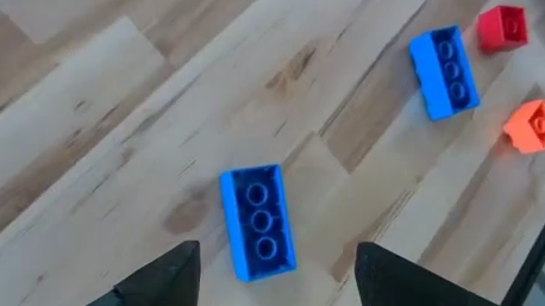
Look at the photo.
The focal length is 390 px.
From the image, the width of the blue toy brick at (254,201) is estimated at 4 centimetres.
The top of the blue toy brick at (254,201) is 2 centimetres above the table.
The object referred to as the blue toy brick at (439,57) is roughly 6 centimetres long.
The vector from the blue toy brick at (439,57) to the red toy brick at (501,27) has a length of 8 centimetres.
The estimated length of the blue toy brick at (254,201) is 6 centimetres.
